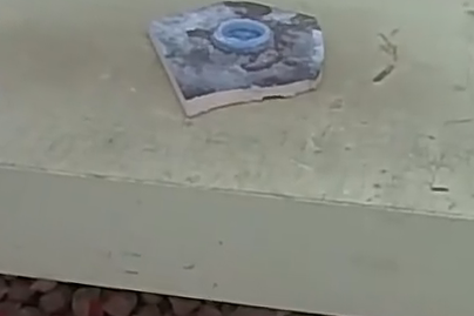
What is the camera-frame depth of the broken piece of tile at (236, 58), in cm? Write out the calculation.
Edge pixels: (163, 67), (322, 35)
Actual span across the view ≈ 8.4 cm
Apparent span = √((322 − 163)² + (67 − 35)²) = 162 px
Focal length ≈ 720 px
Distance from the camera = focal length × actual span ÷ apparent span = 720 × 8.4 ÷ 162 = 37.3 cm
